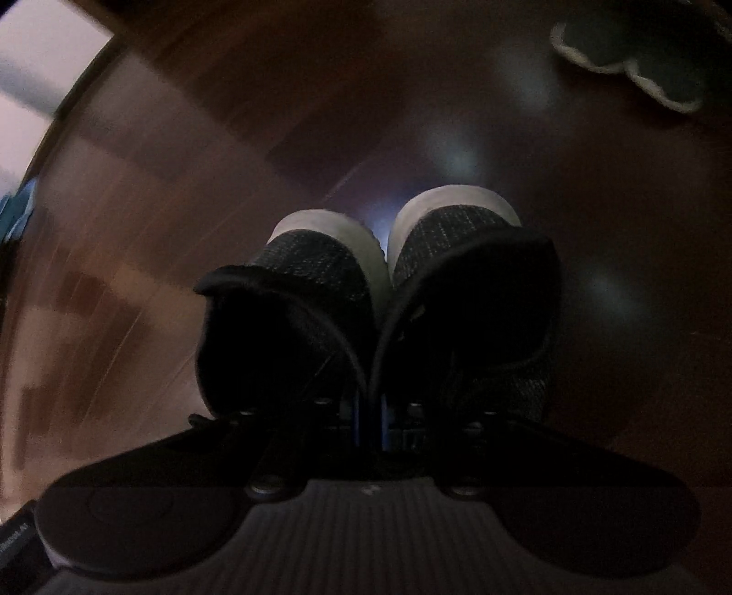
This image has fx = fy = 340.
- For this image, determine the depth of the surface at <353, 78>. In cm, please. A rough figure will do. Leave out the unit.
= 41
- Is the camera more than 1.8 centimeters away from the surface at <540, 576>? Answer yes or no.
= yes
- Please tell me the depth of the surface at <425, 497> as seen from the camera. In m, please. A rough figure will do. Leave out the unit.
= 0.05
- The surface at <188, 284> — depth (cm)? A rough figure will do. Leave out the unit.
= 44
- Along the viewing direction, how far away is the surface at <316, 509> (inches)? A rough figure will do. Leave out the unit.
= 2
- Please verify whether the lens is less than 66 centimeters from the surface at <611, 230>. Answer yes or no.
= yes
